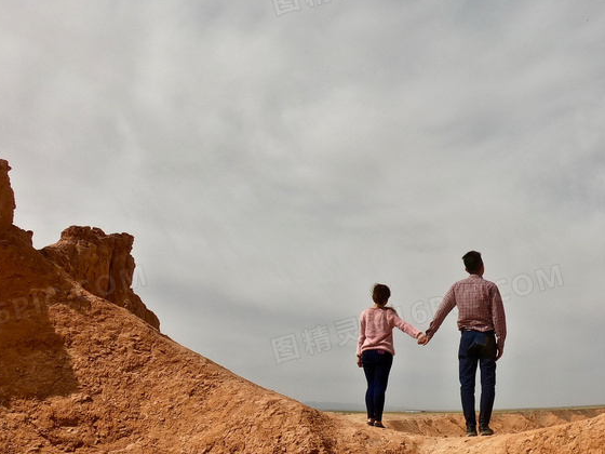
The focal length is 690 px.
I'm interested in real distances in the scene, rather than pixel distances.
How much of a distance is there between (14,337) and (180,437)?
2044 mm

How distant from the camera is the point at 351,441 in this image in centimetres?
666

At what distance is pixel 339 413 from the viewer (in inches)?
396

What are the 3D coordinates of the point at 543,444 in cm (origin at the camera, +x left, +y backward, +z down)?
(-215, -583, 194)

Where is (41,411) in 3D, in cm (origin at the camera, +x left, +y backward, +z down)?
(237, -673, 171)

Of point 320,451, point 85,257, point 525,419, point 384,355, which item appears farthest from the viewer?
point 525,419

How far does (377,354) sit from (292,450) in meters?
2.00

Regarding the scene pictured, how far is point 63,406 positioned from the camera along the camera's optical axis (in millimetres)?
6816

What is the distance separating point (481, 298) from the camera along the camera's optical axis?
7.24 metres

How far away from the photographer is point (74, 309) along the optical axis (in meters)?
7.76

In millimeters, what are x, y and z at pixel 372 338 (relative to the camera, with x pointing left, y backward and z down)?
(-839, -8028, 1324)

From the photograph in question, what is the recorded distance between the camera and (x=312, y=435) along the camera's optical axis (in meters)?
6.52

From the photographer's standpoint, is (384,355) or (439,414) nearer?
(384,355)

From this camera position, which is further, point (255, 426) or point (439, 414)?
point (439, 414)

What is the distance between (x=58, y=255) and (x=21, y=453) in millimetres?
3662

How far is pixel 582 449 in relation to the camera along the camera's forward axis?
5628 mm

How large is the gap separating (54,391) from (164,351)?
3.70 ft

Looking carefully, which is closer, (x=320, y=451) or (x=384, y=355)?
(x=320, y=451)

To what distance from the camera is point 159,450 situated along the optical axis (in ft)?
21.5

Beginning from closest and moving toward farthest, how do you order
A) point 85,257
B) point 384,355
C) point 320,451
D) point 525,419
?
point 320,451
point 384,355
point 85,257
point 525,419

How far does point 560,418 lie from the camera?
56.9ft

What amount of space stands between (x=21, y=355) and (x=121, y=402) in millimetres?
1120

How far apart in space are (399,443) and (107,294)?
280 inches
